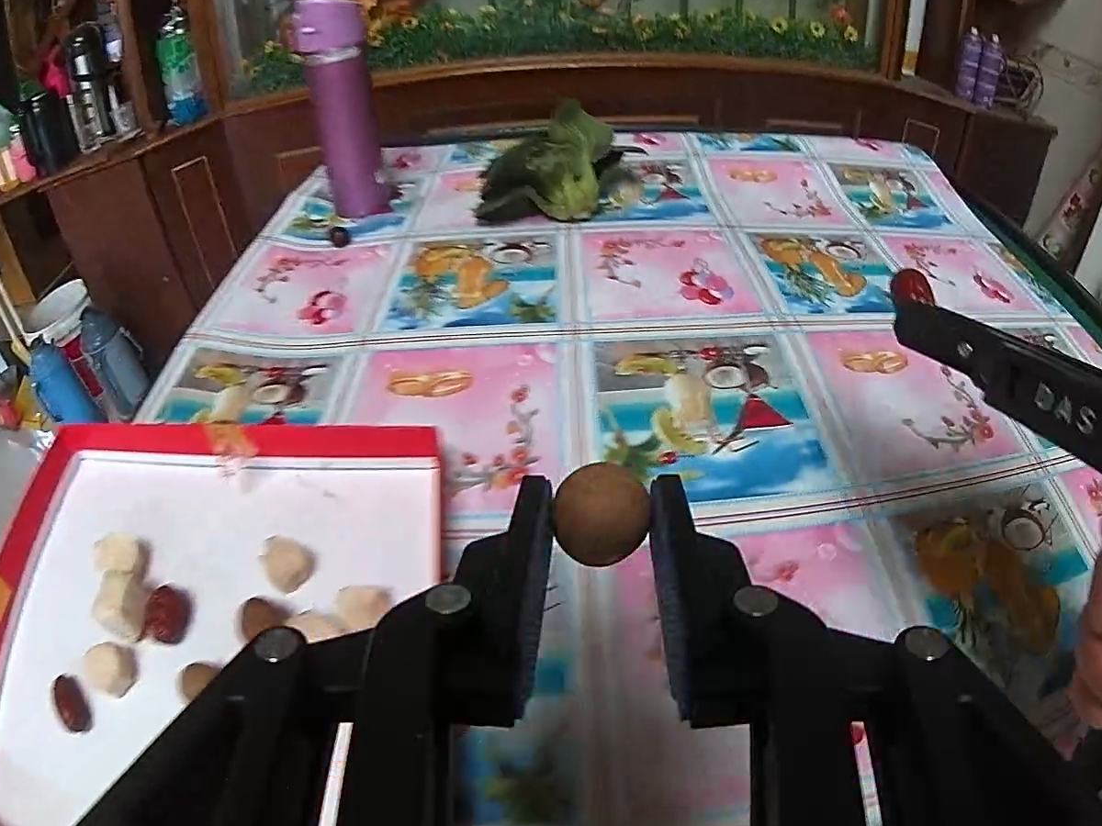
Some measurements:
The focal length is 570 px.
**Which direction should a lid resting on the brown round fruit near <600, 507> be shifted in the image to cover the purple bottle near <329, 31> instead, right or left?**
left

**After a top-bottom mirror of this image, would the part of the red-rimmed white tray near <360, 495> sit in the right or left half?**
left

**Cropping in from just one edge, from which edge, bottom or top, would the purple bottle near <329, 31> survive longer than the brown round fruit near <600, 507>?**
bottom

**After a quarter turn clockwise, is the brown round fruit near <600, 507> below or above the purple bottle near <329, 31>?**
below

